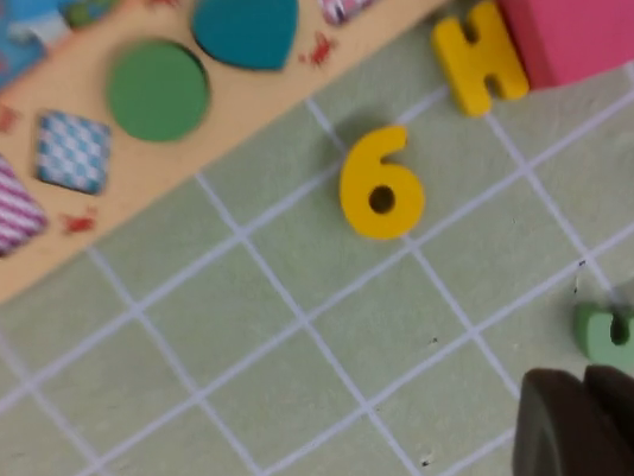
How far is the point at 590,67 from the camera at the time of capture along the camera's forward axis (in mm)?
219

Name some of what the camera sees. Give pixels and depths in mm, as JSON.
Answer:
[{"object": "tan shape strip", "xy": [121, 179], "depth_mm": 251}]

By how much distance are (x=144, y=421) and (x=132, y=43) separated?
0.134 m

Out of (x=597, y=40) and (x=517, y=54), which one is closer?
(x=597, y=40)

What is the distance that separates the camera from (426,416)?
26.2 centimetres

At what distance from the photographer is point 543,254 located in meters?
0.257

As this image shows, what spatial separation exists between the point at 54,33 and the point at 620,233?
207 millimetres

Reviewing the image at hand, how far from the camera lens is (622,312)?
0.845ft

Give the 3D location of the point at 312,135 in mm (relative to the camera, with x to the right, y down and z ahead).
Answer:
(-1, -36, 253)

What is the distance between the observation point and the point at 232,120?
24.9cm

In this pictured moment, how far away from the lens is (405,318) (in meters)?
0.259

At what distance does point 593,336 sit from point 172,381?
14.8 cm

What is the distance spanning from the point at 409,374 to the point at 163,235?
10.1 cm

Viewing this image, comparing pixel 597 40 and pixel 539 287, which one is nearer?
pixel 597 40

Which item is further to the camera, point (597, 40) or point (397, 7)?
point (397, 7)

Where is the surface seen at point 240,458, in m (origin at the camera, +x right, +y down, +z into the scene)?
(-0.028, 0.080, 0.263)

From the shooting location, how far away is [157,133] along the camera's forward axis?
0.244 meters

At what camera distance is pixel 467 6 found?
0.248 m
